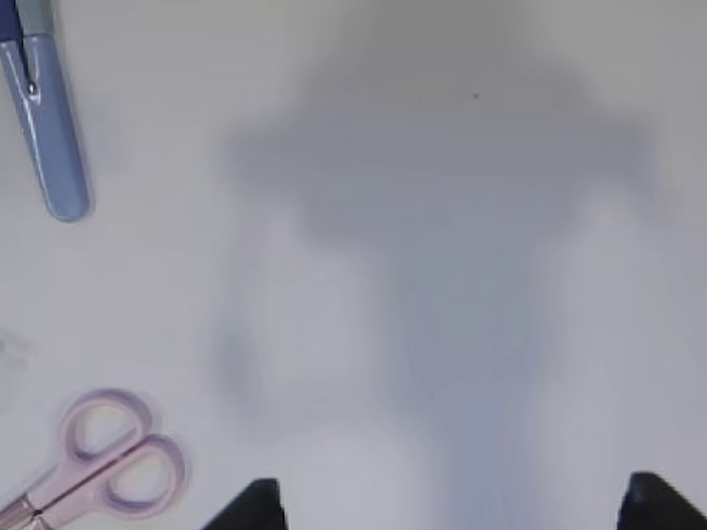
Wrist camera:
Depth-wise, along the approach, the pink scissors near (66, 484) lies in front of the fingers by 157 mm.
The TCP must translate sideways to align with the pink scissors near (66, 484), by 149 mm left.
